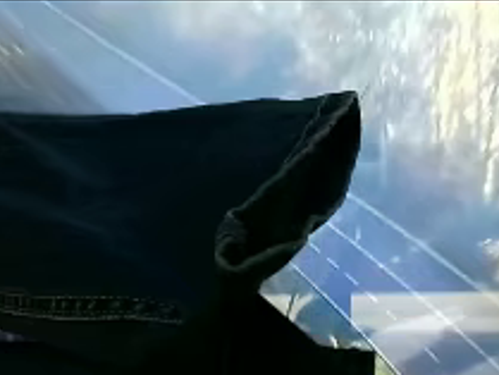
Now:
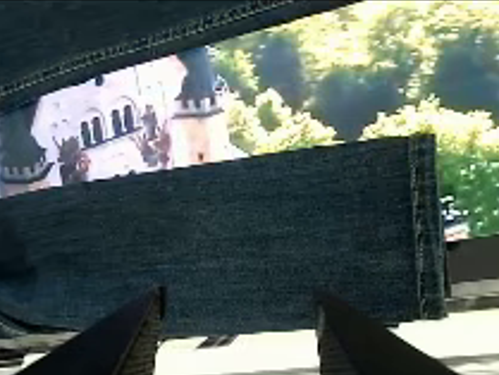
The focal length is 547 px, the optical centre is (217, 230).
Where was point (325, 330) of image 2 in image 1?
on the gripper
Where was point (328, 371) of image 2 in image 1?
on the gripper
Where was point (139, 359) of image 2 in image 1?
on the gripper
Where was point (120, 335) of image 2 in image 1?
on the gripper
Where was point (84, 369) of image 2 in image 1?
on the gripper
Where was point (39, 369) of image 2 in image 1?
on the gripper
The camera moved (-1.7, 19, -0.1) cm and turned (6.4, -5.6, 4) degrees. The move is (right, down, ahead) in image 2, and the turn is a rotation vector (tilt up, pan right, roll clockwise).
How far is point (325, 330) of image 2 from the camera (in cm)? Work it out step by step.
Same point in image 1: it moves with the camera, so can't triangulate
Depth by eye ≈ 14.7 cm
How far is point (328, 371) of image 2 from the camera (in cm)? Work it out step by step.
Same point in image 1: it moves with the camera, so can't triangulate
Depth by eye ≈ 14.9 cm
